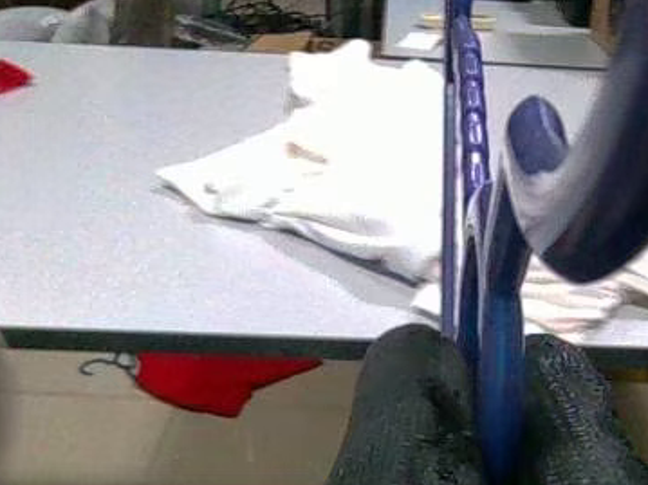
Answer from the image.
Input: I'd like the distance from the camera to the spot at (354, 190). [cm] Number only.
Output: 46.6
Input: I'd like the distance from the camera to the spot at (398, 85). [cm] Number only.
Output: 80.0
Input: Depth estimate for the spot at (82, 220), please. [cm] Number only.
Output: 54.1
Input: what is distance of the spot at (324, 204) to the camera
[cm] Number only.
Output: 46.5
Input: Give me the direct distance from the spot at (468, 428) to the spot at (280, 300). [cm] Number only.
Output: 35.8
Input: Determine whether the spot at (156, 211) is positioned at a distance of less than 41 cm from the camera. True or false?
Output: false
